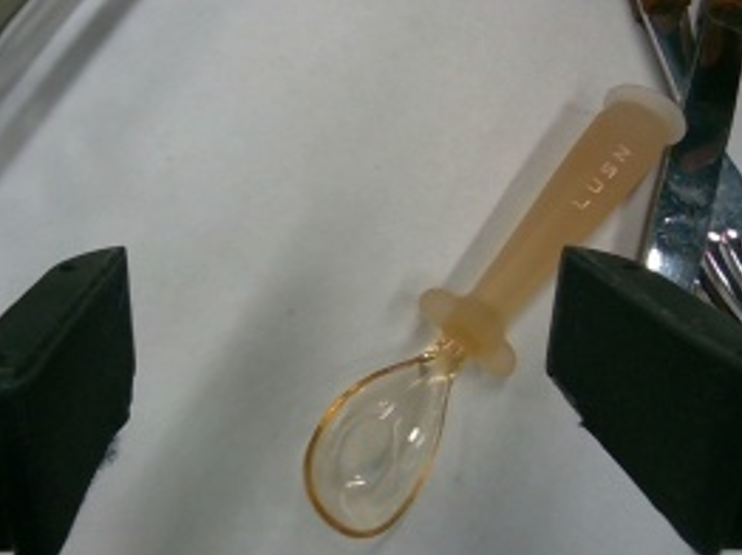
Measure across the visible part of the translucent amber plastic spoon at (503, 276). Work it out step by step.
Actual size: about 13.8 cm
Edge pixels: (324, 516), (645, 88)
Apparent size = sqrt((645 - 324)^2 + (516 - 88)^2) = 535 px
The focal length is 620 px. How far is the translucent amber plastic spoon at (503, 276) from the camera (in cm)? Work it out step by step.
Distance from the camera = focal length * actual size / apparent size = 620 * 13.8 / 535 = 16.0 cm
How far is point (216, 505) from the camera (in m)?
0.145
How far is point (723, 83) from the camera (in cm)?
16.2
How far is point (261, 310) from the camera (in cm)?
15.5
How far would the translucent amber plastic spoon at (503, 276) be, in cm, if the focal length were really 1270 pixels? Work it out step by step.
Distance from the camera = focal length * actual size / apparent size = 1270 * 13.8 / 535 = 32.8 cm
